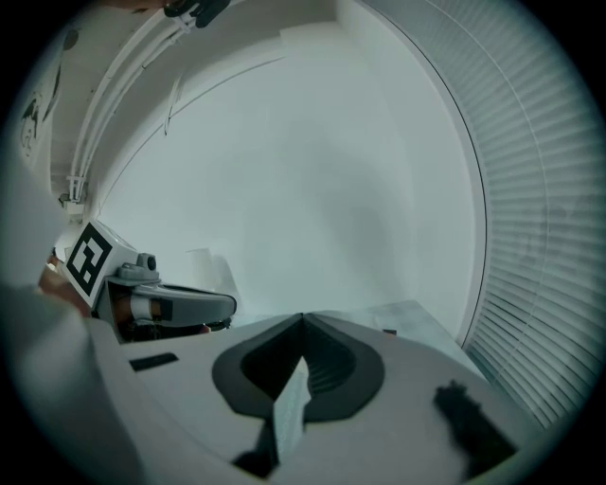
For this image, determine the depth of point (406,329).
15.2 inches

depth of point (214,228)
24.7 inches

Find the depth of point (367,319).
19.5 inches

